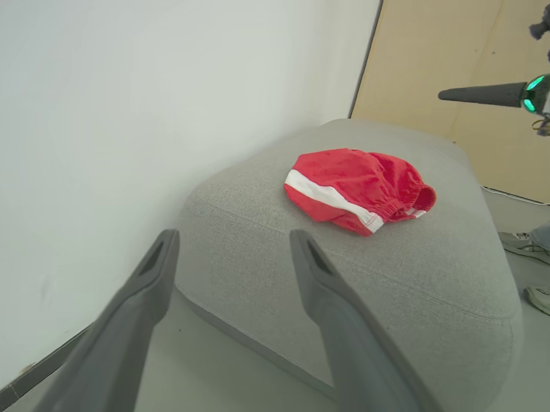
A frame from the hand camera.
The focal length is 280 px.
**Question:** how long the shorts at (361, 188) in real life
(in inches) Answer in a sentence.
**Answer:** In real life, the shorts at (361, 188) is about 8.7 inches long.

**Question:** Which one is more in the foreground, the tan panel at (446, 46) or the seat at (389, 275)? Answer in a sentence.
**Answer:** Measured from the camera, the closer of the tan panel at (446, 46) and the seat at (389, 275) is the seat.

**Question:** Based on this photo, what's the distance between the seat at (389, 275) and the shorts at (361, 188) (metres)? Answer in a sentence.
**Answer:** The real-world distance between the seat at (389, 275) and the shorts at (361, 188) is approximately 0.127 metres.

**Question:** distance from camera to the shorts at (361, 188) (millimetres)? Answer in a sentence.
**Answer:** The depth of the shorts at (361, 188) is 413 millimetres.

